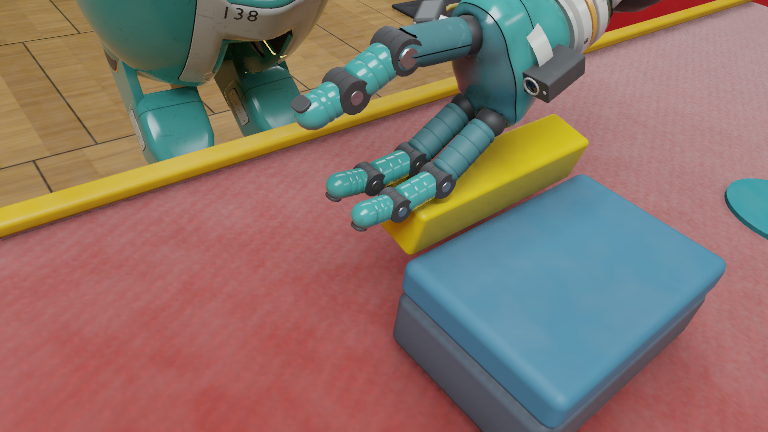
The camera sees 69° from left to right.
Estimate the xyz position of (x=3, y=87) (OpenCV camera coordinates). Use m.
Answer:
(-1.402, -0.473, 2.076)

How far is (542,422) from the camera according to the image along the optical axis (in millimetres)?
306

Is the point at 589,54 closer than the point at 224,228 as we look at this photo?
No

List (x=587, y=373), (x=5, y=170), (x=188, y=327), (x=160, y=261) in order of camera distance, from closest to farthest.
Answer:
(x=587, y=373), (x=188, y=327), (x=160, y=261), (x=5, y=170)

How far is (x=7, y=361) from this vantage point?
1.186 ft

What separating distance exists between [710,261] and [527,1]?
22.7 centimetres

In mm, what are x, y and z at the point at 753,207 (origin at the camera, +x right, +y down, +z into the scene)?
(385, -9, 588)

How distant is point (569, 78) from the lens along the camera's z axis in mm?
318

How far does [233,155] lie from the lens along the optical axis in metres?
0.54

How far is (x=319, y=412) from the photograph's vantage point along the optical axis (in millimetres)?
359

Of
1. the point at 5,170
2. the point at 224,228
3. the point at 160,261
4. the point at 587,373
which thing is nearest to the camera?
the point at 587,373

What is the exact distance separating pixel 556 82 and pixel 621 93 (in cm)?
53.2

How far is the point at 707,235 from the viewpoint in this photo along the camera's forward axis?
0.55 meters

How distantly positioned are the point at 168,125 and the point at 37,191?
3.249ft

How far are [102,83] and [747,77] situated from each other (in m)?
2.12

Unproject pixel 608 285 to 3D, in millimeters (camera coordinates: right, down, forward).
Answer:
(144, 45, 362)

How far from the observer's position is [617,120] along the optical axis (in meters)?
0.72

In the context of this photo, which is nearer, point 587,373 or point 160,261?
point 587,373

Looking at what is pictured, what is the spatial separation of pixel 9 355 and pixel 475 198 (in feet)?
1.05

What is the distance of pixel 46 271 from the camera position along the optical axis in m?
0.42

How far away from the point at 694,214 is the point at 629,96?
0.26 m

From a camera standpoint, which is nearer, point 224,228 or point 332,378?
point 332,378

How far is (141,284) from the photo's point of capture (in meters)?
0.42
